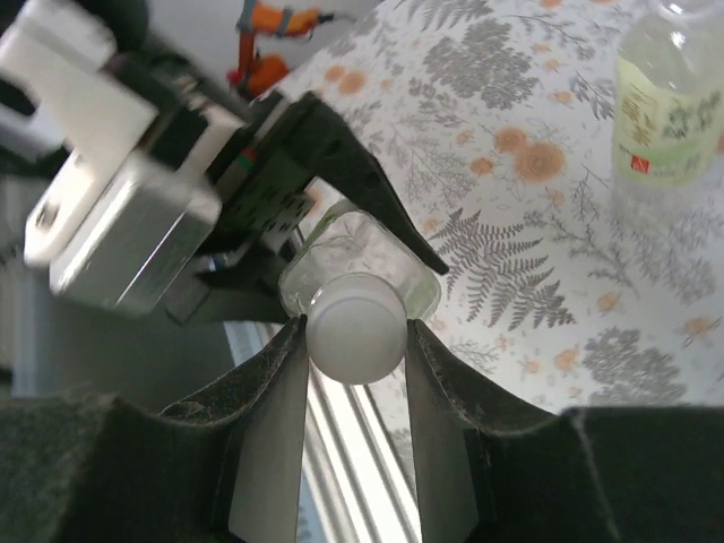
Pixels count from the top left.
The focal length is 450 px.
Give the 3D distance separating the white bottle cap located at (x=356, y=328) and the surface at (x=1, y=377). Answer in centimeters. Answer in a sentence.
It's about 78.0 cm.
Find out if the white bottle cap located at (x=356, y=328) is farther than 8 cm from the camera
Write 1 for yes and 0 for no.
1
Next: depth of the surface at (x=123, y=371) minus depth of the surface at (x=96, y=103). Answer in centimeters. Answer in a sentence.
My estimate is 48.1 cm.
